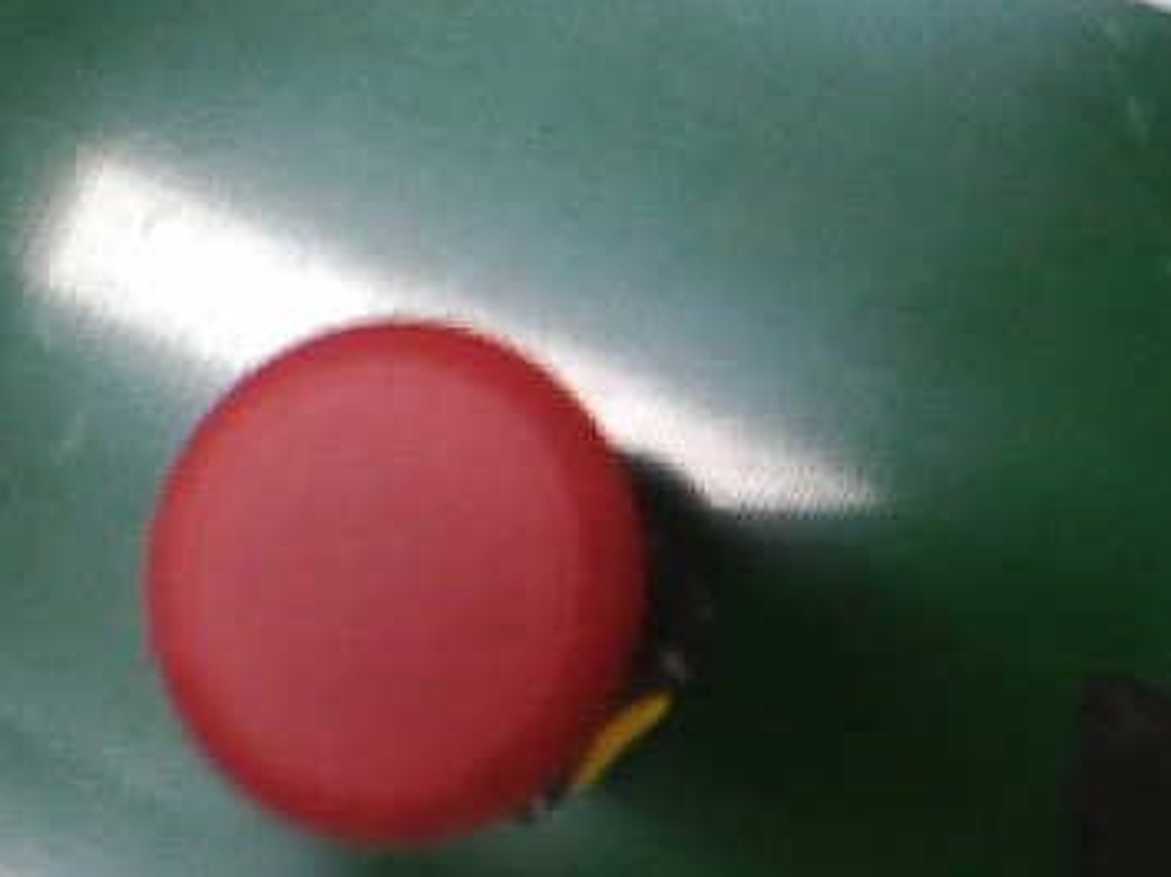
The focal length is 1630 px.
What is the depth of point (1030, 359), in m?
0.19
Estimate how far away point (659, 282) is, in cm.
19.4
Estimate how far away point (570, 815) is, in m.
0.19
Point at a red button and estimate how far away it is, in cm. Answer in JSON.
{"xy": [398, 537], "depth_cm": 10.7}
